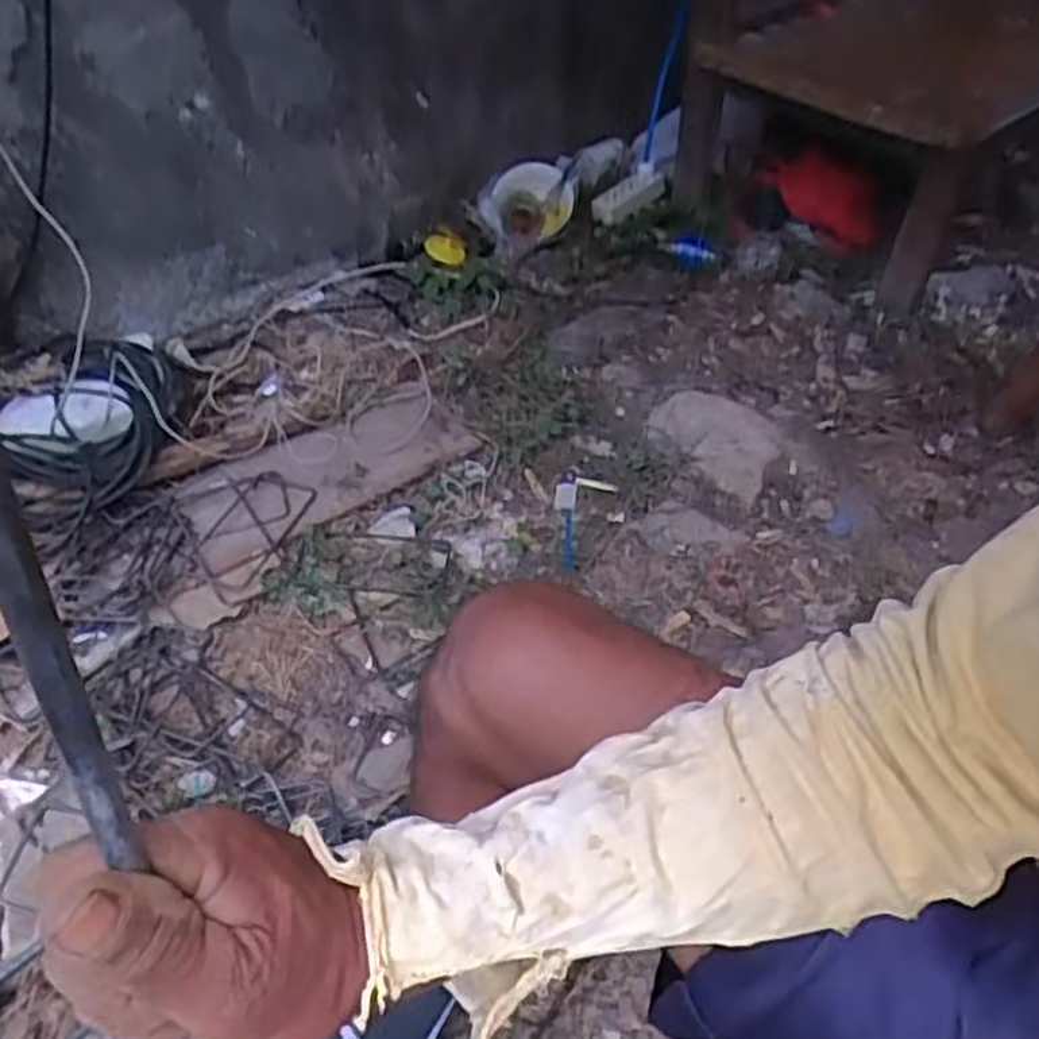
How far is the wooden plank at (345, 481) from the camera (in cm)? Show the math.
Endpoints: (198, 549), (459, 419)
Actual size ≈ 40.4 cm
Apparent size = √((459 − 198)² + (549 − 419)²) = 292 px
Focal length ≈ 890 px
Distance = focal length × actual size ÷ apparent size = 890 × 40.4 ÷ 292 = 123.1 cm
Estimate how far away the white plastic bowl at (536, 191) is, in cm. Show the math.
Endpoints: (490, 196), (575, 196)
Actual size ≈ 16.0 cm
Apparent size = 575 − 490 = 85 px
Distance = focal length × actual size ÷ apparent size = 890 × 16.0 ÷ 85 = 167.5 cm
